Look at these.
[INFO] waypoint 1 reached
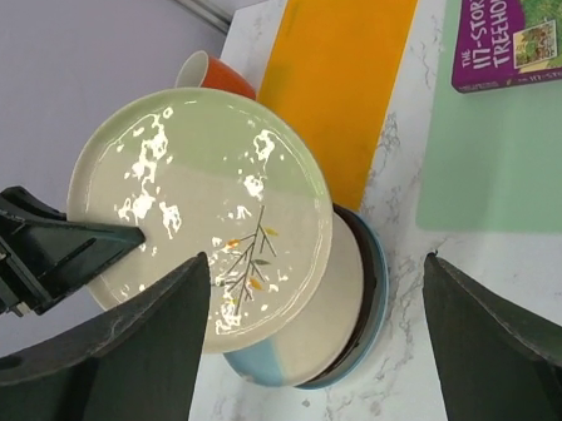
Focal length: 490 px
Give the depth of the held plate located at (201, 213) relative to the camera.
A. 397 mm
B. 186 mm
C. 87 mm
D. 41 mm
A. 397 mm
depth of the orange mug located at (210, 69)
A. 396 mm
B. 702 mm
B. 702 mm
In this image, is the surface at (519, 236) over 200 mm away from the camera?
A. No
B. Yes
B. Yes
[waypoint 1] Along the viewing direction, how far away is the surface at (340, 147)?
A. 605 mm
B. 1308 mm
A. 605 mm
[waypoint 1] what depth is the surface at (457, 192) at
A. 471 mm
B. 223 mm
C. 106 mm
A. 471 mm
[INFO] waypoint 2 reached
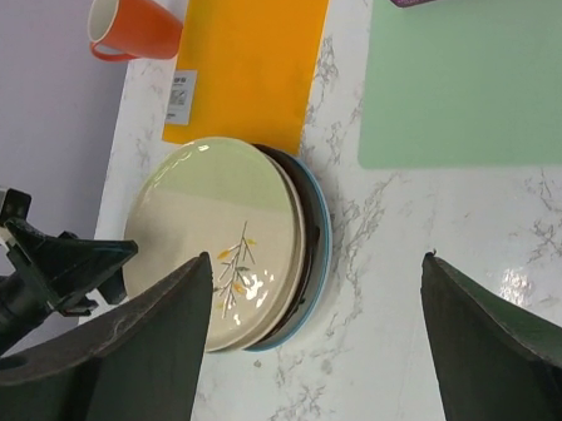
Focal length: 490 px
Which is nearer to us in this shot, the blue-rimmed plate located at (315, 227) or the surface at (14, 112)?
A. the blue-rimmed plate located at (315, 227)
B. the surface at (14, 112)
A. the blue-rimmed plate located at (315, 227)
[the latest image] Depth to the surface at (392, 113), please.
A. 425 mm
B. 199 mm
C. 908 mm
A. 425 mm
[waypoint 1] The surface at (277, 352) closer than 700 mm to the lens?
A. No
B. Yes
B. Yes
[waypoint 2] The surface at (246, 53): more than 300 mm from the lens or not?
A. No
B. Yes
B. Yes
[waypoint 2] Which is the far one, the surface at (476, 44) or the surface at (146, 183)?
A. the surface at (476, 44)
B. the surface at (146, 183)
B. the surface at (146, 183)
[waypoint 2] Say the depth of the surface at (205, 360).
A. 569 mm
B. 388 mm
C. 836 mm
A. 569 mm
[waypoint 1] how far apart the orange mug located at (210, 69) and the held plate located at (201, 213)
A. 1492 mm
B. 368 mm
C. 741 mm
B. 368 mm
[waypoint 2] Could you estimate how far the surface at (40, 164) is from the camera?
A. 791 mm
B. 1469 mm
A. 791 mm
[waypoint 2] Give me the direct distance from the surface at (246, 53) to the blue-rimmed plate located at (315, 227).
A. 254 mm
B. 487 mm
A. 254 mm
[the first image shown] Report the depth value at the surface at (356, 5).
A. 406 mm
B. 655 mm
B. 655 mm
